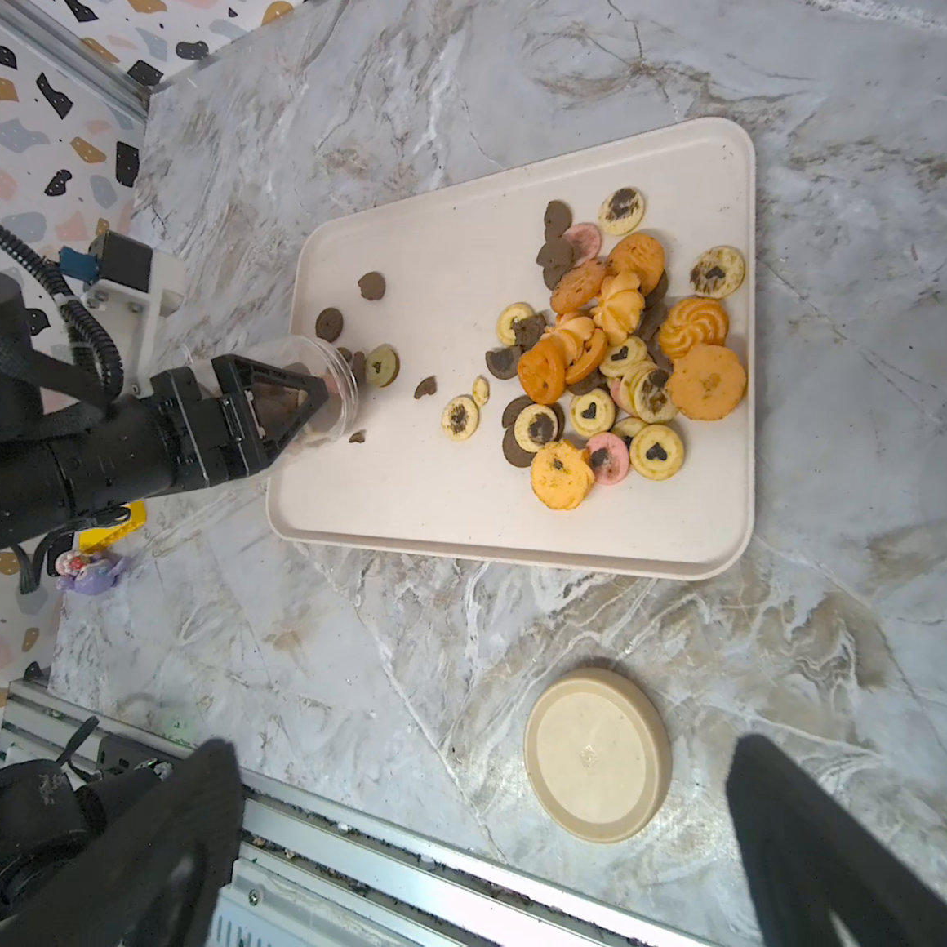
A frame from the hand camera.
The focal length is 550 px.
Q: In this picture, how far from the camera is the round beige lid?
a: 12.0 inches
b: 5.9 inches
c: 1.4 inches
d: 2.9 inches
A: a
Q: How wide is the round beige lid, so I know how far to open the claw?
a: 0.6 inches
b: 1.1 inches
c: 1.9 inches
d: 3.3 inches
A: d
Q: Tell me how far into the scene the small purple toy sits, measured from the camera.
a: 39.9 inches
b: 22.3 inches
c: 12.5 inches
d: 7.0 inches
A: b
